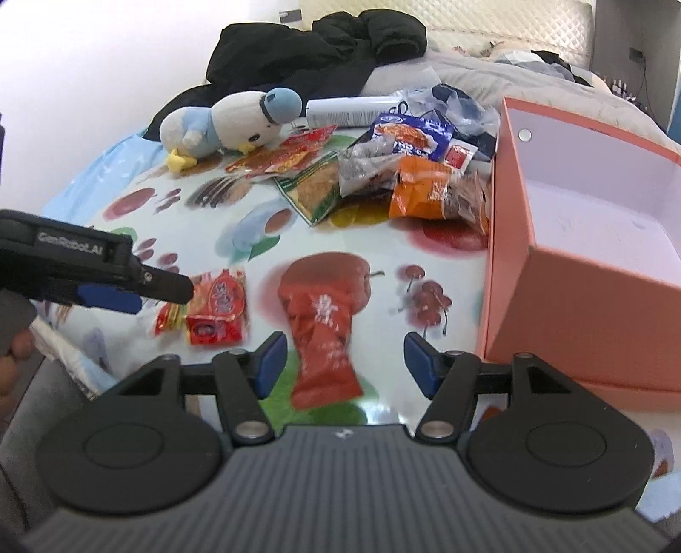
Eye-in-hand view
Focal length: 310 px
**Question:** Is the plush bird near x=230, y=123 further back in the scene than the white tube near x=353, y=112?
**Answer:** no

**Question:** Is the dark red snack pouch near x=326, y=340 further back in the scene than the open orange box near x=596, y=238?
**Answer:** no

**Question:** Is the point at x=519, y=75 further back in the scene than the packet near x=217, y=309?
**Answer:** yes

**Question:** Is the point at x=224, y=322 further back in the scene than the point at x=304, y=132?
**Answer:** no

**Question:** Is the point at x=237, y=346 further back in the scene than the point at x=384, y=165?
**Answer:** no

